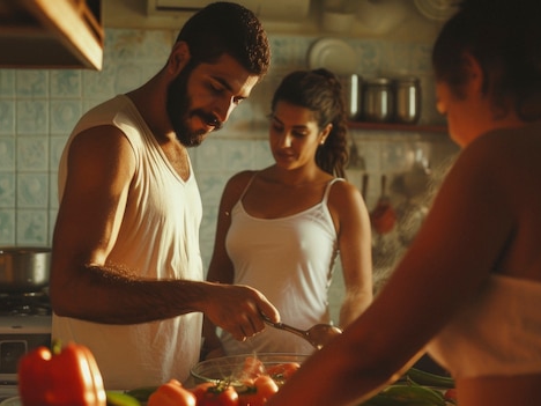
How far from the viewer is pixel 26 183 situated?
3455 millimetres

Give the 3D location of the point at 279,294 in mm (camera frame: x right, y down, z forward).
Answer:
(26, 271, 2322)

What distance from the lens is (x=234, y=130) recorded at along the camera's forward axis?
356 centimetres

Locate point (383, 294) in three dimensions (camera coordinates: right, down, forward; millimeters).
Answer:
(129, 105, 895)

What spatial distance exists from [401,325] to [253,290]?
628 millimetres

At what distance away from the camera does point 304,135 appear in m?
2.46

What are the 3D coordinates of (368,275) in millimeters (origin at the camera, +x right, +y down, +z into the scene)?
(310, 231, 2474)

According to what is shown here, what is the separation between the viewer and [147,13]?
136 inches

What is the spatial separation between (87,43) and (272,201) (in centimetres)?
136

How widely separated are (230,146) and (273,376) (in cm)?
216

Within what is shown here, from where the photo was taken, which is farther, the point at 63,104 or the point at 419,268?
the point at 63,104

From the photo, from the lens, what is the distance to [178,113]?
1.78 metres

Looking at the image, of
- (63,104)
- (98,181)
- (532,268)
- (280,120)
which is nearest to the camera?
(532,268)

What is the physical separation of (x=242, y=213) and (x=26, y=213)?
141cm

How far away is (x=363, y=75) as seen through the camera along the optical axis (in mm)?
3661

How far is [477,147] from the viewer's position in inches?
33.3

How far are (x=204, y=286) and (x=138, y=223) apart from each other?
0.82ft

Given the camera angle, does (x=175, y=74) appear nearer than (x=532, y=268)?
No

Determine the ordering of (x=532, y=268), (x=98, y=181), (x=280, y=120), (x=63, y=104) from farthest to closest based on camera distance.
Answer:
(x=63, y=104) > (x=280, y=120) > (x=98, y=181) > (x=532, y=268)

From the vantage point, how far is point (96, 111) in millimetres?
1615

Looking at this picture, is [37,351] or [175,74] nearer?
[37,351]

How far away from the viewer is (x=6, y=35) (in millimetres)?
1125

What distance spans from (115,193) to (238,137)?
2070mm
